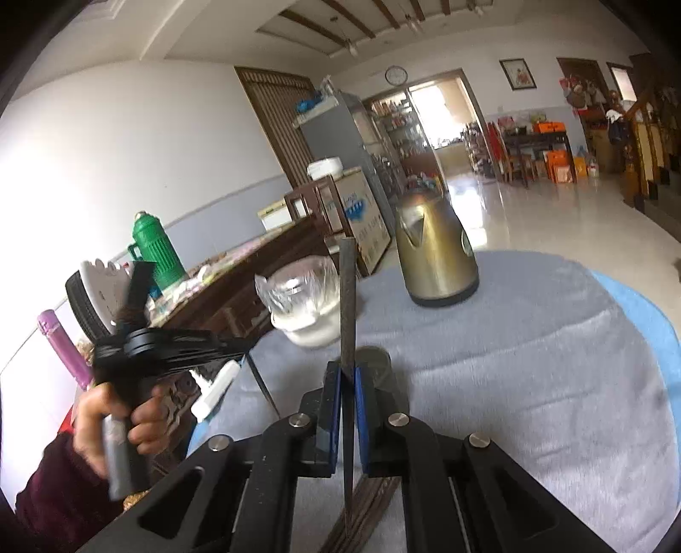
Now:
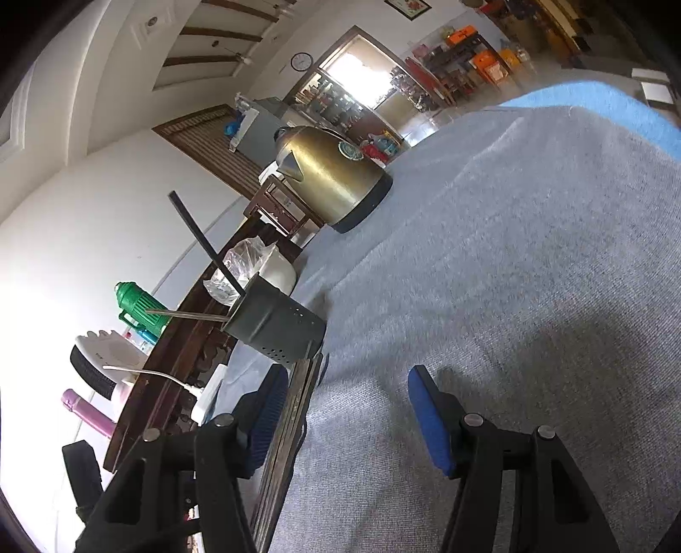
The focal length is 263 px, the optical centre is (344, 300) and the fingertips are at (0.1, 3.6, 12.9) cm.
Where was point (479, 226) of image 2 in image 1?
[558, 399]
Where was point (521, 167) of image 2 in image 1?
[596, 364]
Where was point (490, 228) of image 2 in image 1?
[565, 405]
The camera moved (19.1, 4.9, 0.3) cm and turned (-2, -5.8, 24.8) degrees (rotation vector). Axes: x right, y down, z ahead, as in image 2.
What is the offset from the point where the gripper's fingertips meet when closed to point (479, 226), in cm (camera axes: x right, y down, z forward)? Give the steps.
Same point in image 1: (558, 399)
Lens distortion: too large to triangulate
Depth ~ 19.0 cm
Right of the camera ~ 11.1 cm
Down from the camera ~ -6.1 cm
Offset = (right, down, depth) - fingertips = (11.1, -6.1, 19.0) - (0.1, 3.6, 12.9) = (11.0, -9.7, 6.1) cm
Would the fingertips close on that exact spot? no
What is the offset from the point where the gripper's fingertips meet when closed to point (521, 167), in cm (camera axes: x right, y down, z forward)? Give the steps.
Same point in image 1: (596, 364)
Lens distortion: too large to triangulate
Depth ~ 17.7 cm
Right of the camera ~ 16.3 cm
Down from the camera ~ -12.2 cm
Offset = (right, down, depth) - fingertips = (16.3, -12.2, 17.7) - (0.1, 3.6, 12.9) = (16.2, -15.8, 4.8) cm
Would the fingertips close on that exact spot? no
